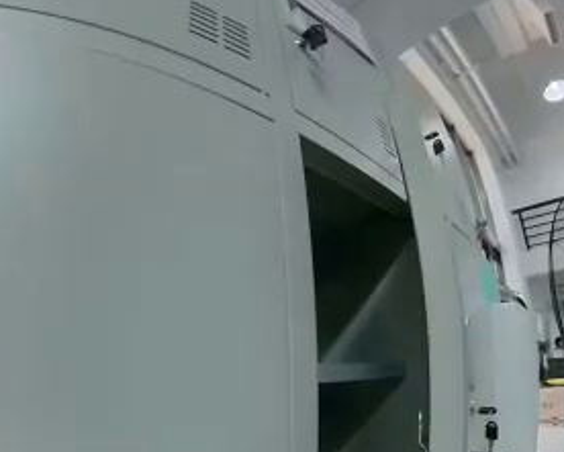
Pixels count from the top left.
**Question:** How far is point (7,399) from me, looking through this camera?
**Answer:** Around 0.085 m.

**Question:** How far is point (109,403) from me, looking through this camera?
**Answer:** Around 0.115 m.

**Question:** How far is point (199,379) from me, looking through this camera?
**Answer:** Around 0.152 m.

**Question:** How far is point (238,152) from me, looking through this camera?
**Answer:** Around 0.243 m.

**Question:** How far is point (72,54) from me, looking through this camera?
**Answer:** Around 0.181 m.

**Question:** How far is point (252,84) from me, looking through this camera?
**Answer:** Around 0.294 m.

**Question:** Please verify whether the lens is less than 0.3 m from point (76,168). (yes/no)
**Answer:** Yes.

**Question:** How much is the distance from point (252,84) to point (238,152)?
**Answer:** Around 0.091 m.

